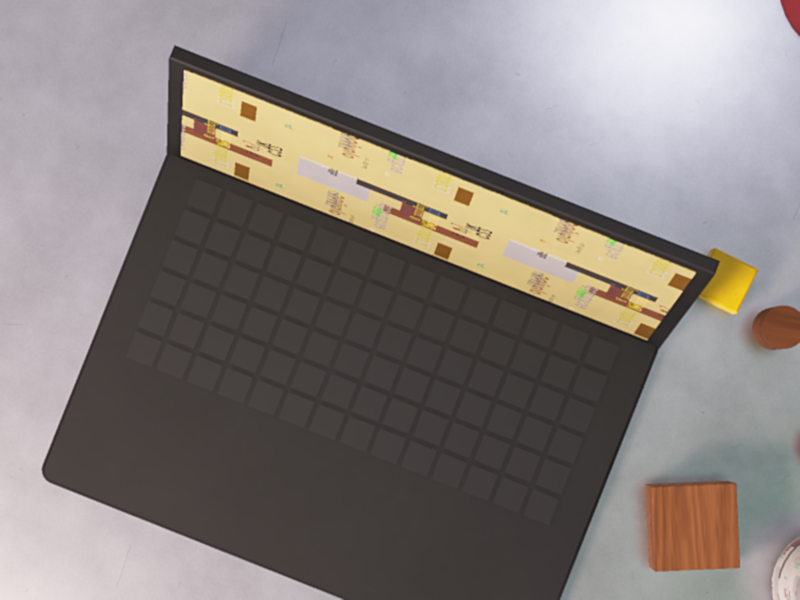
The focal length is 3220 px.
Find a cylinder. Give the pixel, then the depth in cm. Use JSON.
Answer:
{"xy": [777, 327], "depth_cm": 181.9}

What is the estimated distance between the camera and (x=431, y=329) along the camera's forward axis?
1.859 meters

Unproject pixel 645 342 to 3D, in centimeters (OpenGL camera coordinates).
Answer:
(14.2, -2.5, -186.0)

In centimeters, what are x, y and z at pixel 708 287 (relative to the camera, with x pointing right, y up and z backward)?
(17.7, 0.7, -184.5)

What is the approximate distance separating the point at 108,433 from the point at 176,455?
0.041m

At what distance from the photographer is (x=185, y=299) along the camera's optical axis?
1.860 metres

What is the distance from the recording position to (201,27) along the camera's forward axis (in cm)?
187.7

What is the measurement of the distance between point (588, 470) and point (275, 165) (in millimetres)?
256

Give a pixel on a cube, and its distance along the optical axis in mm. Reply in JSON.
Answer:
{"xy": [692, 526], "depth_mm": 1821}

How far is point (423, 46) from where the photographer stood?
6.157ft

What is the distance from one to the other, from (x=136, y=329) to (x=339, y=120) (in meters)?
0.243

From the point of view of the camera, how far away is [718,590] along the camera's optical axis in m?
1.868

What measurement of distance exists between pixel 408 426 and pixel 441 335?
0.056 m

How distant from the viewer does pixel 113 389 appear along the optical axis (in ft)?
6.102

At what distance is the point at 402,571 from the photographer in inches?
73.11

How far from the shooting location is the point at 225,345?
6.100 feet
